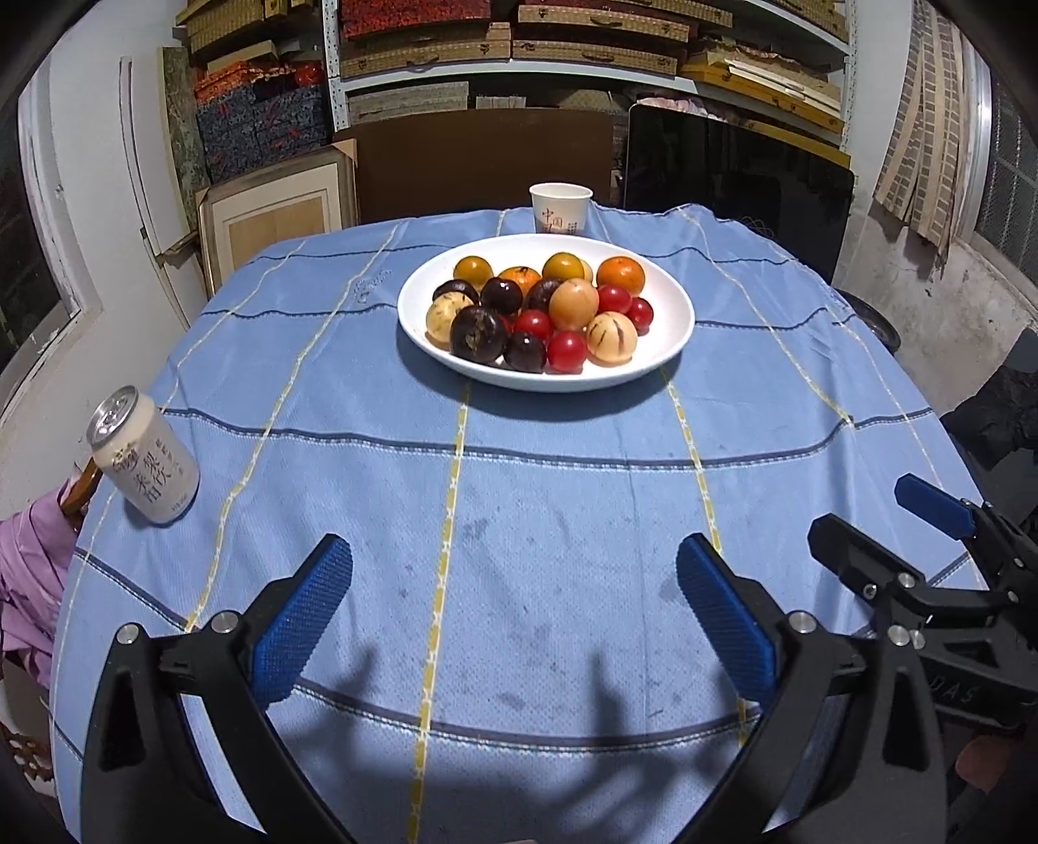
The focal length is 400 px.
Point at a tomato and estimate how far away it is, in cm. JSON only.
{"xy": [567, 350], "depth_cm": 27.7}
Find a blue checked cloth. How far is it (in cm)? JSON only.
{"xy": [513, 532], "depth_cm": 21.8}
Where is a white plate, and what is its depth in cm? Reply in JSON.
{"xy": [412, 300], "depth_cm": 33.6}
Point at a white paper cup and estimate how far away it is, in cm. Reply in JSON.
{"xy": [560, 206], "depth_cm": 39.5}
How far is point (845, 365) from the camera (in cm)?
31.1
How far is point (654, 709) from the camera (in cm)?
14.9
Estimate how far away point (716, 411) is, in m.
0.28
